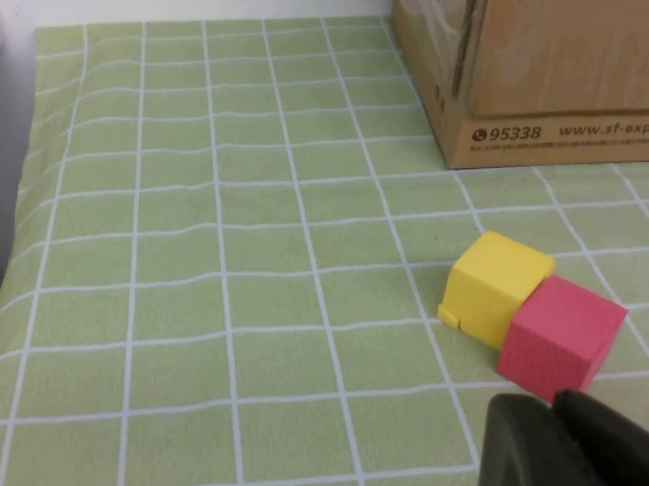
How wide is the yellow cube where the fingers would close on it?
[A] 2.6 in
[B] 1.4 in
B
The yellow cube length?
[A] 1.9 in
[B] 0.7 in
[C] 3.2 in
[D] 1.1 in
A
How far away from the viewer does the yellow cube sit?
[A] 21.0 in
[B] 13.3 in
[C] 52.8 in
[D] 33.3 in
B
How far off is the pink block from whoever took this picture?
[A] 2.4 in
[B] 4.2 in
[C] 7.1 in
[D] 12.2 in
D
